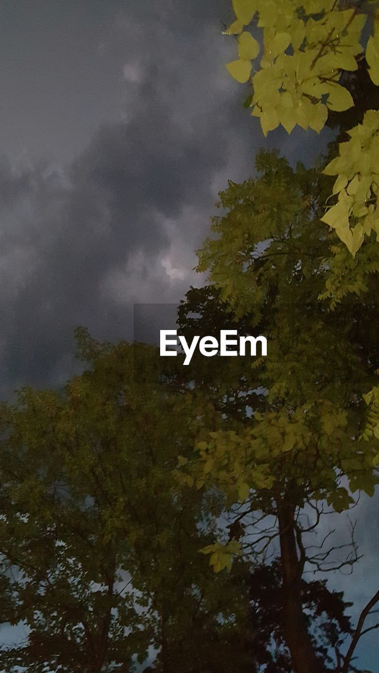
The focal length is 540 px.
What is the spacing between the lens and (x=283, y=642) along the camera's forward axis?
32.5 feet

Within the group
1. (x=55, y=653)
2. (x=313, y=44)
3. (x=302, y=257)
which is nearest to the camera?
(x=313, y=44)

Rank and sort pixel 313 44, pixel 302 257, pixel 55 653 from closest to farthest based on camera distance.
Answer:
pixel 313 44 → pixel 302 257 → pixel 55 653

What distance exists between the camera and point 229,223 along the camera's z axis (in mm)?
5867

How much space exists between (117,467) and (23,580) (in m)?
2.56

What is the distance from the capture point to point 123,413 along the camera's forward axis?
33.5ft

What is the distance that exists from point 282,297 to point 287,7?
5.29 metres

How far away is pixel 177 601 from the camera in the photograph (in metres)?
8.84

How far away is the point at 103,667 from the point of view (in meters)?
8.96

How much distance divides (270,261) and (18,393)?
16.6 ft

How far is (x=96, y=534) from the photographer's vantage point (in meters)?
9.76

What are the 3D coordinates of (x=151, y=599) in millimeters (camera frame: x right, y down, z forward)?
(-610, 4285, 8799)

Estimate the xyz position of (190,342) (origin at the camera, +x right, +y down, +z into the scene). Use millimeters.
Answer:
(16, 116, 10047)

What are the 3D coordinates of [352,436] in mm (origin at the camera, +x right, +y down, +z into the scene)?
(1327, 811, 4396)

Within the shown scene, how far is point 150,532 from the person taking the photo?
9295 mm

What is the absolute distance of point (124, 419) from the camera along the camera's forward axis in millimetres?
9971

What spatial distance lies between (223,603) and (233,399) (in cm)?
358

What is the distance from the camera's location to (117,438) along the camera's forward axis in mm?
9765

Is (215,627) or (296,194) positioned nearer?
(296,194)

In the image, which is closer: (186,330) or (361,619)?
(361,619)

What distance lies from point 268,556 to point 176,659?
230 centimetres

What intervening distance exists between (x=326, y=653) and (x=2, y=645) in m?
5.80

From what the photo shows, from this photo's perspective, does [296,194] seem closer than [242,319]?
Yes
